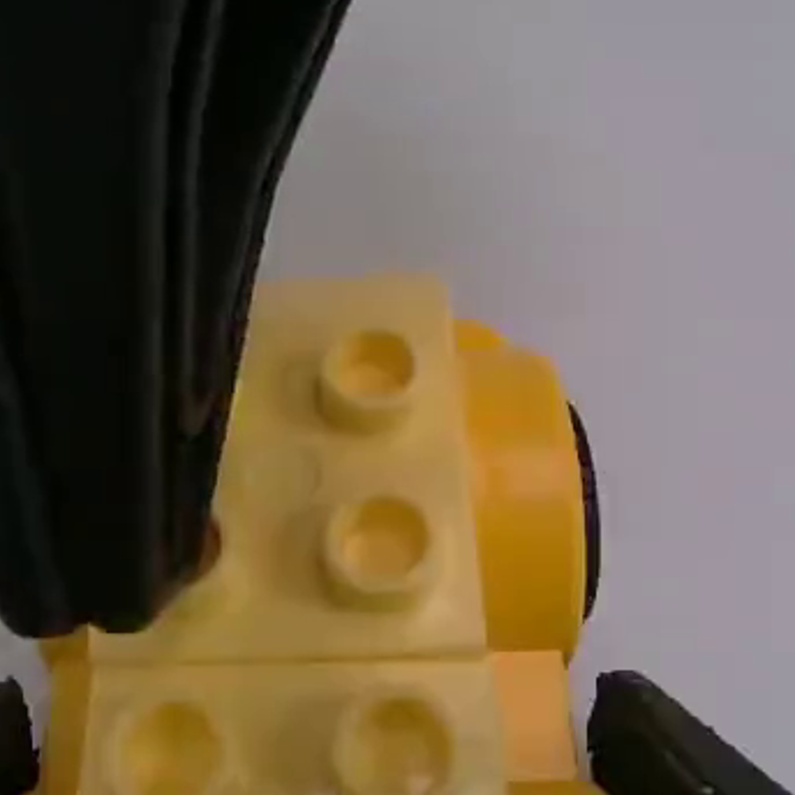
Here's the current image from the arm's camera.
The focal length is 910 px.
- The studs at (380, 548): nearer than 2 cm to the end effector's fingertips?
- No
